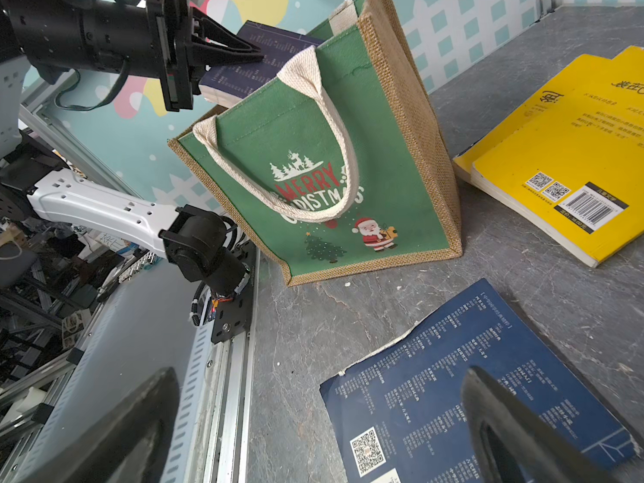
what's the in-plane offset to the handle at (300, 75) from the tool tip's line
Report lengths in mm. Answer in a sentence.
Along its own axes, the gripper should go toward the handle at (300, 75) by 18 millimetres left and 83 millimetres up.
Quick check: the canvas bag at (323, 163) or the top yellow book at (640, 138), which is closer to the claw? Answer in a sentence.
Of the two candidates, the canvas bag and the top yellow book at (640, 138), the one nearest the TCP is the canvas bag.
The navy book at (393, 401): nearer than 110 millimetres to the end effector's fingertips? Reply YES or NO.
NO
How far ahead along the tool axis is the handle at (300, 75) from the TCP in mm? Answer in a sentence.
For the fingertips to be even with the handle at (300, 75), the arm must advance 195 millimetres.
